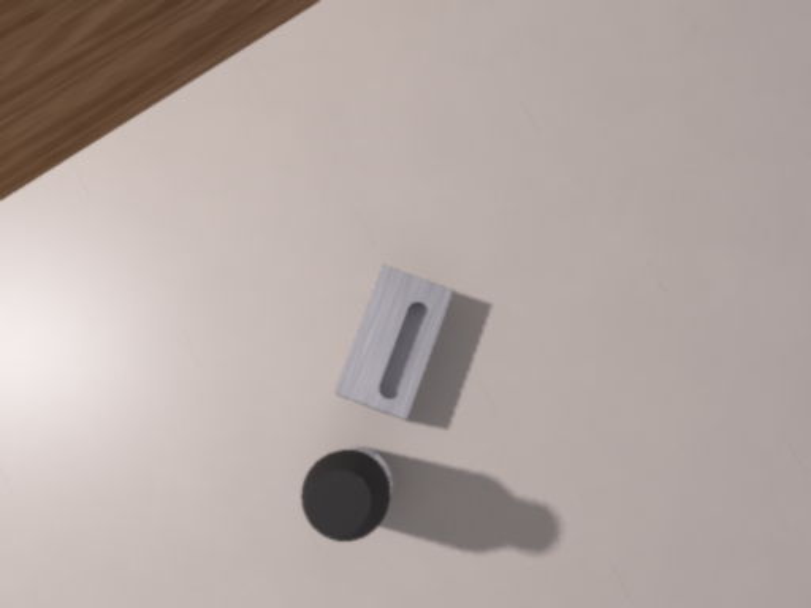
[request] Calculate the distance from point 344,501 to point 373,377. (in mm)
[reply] ~125mm.
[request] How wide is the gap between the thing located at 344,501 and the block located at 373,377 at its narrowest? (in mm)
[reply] ~26mm.
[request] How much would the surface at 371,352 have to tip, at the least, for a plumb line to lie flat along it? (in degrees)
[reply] ~90°.
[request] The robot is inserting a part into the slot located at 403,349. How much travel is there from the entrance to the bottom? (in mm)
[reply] ~14mm.
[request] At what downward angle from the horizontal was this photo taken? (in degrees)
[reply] ~80°.
